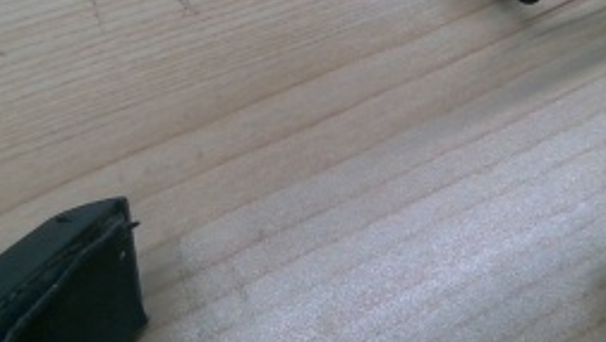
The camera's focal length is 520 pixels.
How far back from pixel 32,247 is pixel 5,115 along the optical axis in meters? Answer: 0.052
Which is farther away in this picture, pixel 85,49 or pixel 164,316? Answer: pixel 85,49
What is the range offset of pixel 432,65 behind pixel 128,309 in meters? Answer: 0.037
What's the distance from my viewpoint to pixel 53,240 in meters? Answer: 0.071
